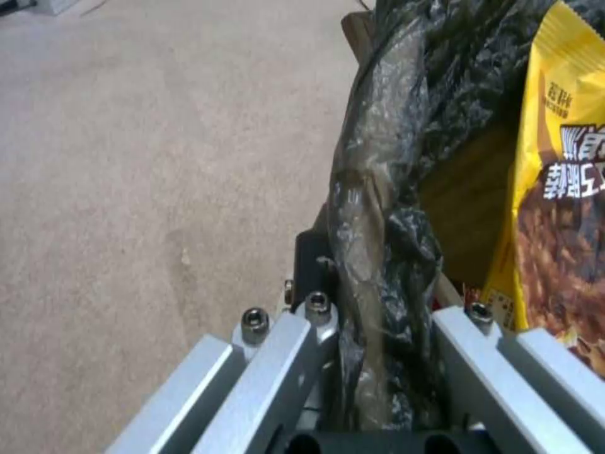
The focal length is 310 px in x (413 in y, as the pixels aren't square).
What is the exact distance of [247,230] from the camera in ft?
1.766

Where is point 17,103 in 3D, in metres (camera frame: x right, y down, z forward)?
(-0.664, -0.226, 0.728)

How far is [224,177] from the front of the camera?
2.021 ft

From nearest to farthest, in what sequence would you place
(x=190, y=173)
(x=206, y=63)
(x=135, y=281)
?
(x=135, y=281) < (x=190, y=173) < (x=206, y=63)

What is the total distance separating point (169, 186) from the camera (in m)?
0.591

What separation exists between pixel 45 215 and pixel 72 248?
0.094m

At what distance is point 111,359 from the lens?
1.320 ft

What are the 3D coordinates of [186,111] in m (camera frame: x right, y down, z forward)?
(-0.272, -0.214, 0.742)

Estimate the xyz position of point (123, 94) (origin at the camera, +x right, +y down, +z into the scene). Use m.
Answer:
(-0.442, -0.255, 0.772)

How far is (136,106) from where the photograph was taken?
74.4 cm

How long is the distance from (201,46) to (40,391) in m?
0.817

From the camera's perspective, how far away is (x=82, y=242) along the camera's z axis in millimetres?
508

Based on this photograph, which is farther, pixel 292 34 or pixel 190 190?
pixel 292 34

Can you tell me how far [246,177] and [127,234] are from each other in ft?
0.737

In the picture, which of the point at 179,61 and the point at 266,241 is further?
the point at 179,61

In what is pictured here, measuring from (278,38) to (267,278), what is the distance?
2.523 ft

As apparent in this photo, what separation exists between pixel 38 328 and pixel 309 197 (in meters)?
0.438

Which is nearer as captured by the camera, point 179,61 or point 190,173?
point 190,173

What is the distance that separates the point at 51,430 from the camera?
35.4 cm

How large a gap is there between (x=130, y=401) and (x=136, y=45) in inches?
33.55

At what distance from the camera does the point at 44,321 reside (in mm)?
428

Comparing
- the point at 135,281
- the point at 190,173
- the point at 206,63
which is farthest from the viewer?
the point at 206,63

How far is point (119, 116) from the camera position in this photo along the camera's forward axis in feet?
2.360
